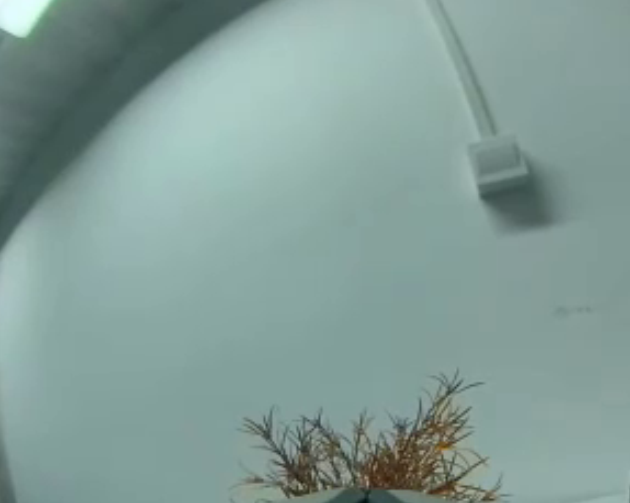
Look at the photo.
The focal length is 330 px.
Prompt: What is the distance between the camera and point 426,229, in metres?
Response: The z-distance from the camera to point 426,229 is 0.579 metres.

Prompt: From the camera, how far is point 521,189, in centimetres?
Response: Measured from the camera, point 521,189 is 51.3 centimetres away.

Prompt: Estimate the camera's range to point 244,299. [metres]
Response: Relative to the camera, point 244,299 sits at a depth of 0.749 metres.

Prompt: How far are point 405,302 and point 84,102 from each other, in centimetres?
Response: The Euclidean distance from point 405,302 to point 84,102 measures 199.1 centimetres.

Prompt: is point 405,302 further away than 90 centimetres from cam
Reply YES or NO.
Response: NO

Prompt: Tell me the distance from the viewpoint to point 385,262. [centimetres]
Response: In camera coordinates, point 385,262 has a depth of 60.4 centimetres.

